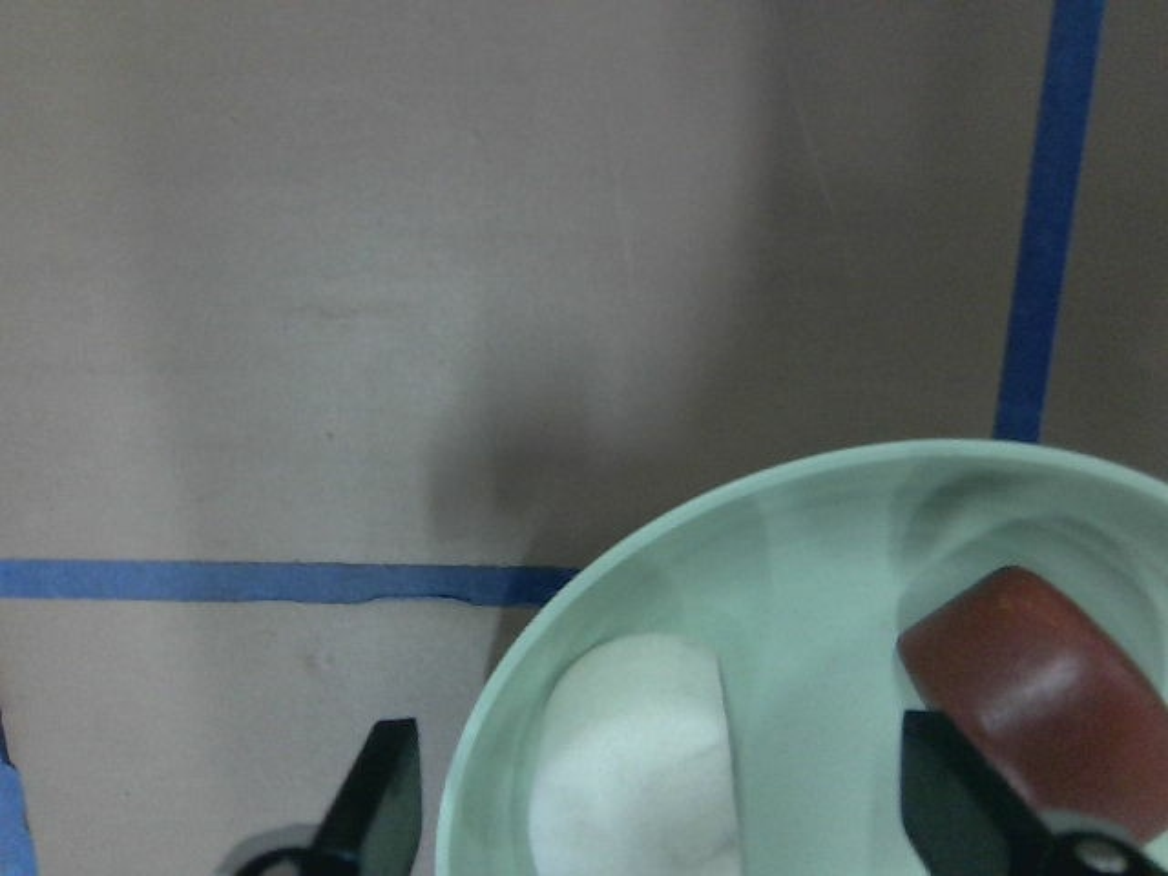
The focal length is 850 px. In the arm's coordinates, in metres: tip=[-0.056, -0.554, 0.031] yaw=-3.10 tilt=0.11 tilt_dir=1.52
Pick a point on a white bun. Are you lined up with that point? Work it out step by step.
White bun: pixel (630, 767)
Going straight down, the gripper lands at: (654, 744)
Offset right in the picture ≈ -0.005 m
Offset up in the picture ≈ -0.002 m
Picture right, in the arm's axes = (cos(yaw), sin(yaw)) = (cos(-3.10), sin(-3.10)) = (-0.999, -0.042)
Picture up, in the arm's axes = (-sin(yaw), cos(yaw)) = (0.042, -0.999)
Move = offset right × picture right + offset up × picture up = -0.005 × (-0.999, -0.042) + (-0.002) × (0.042, -0.999) = (0.005, 0.002) m
New position = tip + move = (-0.056, -0.554) + (0.005, 0.002) = (-0.051, -0.552) m
Length of the move = √(0.005² + 0.002²) = 0.005 m
Lined up (within 0.02 m)? 0.005 < 0.02, so yes
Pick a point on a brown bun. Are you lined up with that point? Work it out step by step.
Brown bun: pixel (1032, 685)
Going straight down, the gripper lands at: (654, 744)
Offset right in the picture ≈ 0.071 m
Offset up in the picture ≈ 0.010 m
Picture right, in the arm's axes = (cos(yaw), sin(yaw)) = (cos(-3.10), sin(-3.10)) = (-0.999, -0.042)
Picture up, in the arm's axes = (-sin(yaw), cos(yaw)) = (0.042, -0.999)
Move = offset right × picture right + offset up × picture up = 0.071 × (-0.999, -0.042) + 0.010 × (0.042, -0.999) = (-0.071, -0.013) m
New position = tip + move = (-0.056, -0.554) + (-0.071, -0.013) = (-0.127, -0.567) m
Length of the move = √((-0.071)² + (-0.013)²) = 0.072 m
Lined up (within 0.02 m)? 0.072 ≥ 0.02, so no
